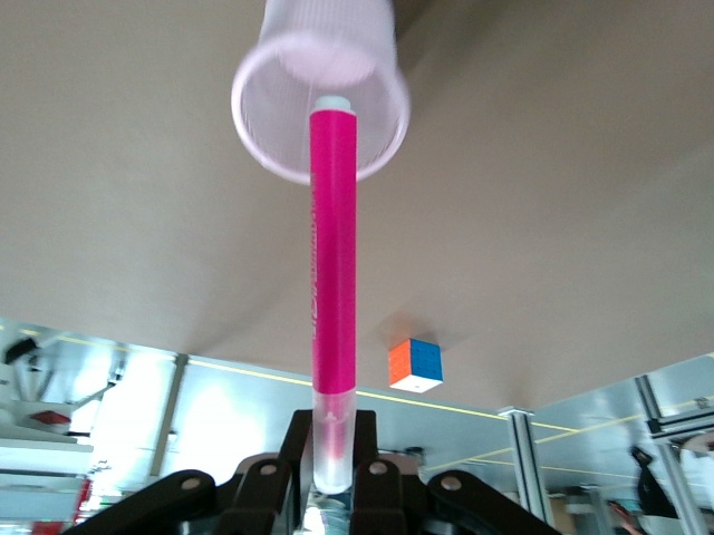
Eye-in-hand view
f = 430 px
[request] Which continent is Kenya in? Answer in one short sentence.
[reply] Kenya is in Africa.
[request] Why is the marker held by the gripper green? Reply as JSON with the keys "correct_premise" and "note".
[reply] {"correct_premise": false, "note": "The marker held by the gripper is bright pink, not green."}
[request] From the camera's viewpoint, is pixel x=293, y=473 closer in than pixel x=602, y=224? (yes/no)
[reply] yes
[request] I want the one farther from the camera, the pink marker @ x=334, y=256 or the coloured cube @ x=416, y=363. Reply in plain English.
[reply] I think the coloured cube.
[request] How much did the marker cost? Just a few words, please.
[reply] Can't tell from the photo.
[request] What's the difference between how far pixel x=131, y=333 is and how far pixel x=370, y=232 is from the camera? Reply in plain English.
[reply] Just about 20.3 centimeters.
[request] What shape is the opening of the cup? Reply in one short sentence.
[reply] The cup's opening is round.
